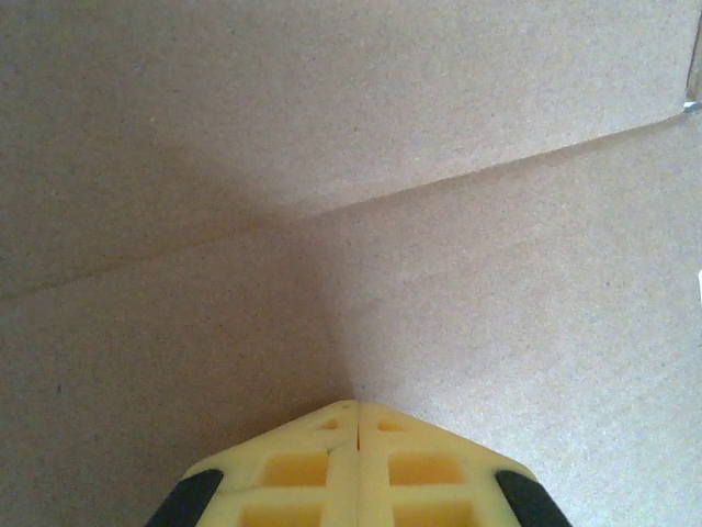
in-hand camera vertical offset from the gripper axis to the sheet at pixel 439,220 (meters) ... 0.037 up
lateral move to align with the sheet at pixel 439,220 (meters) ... 0.020 right
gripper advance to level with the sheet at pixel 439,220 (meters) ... 0.027
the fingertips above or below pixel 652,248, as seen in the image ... below
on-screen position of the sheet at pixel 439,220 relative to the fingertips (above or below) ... above
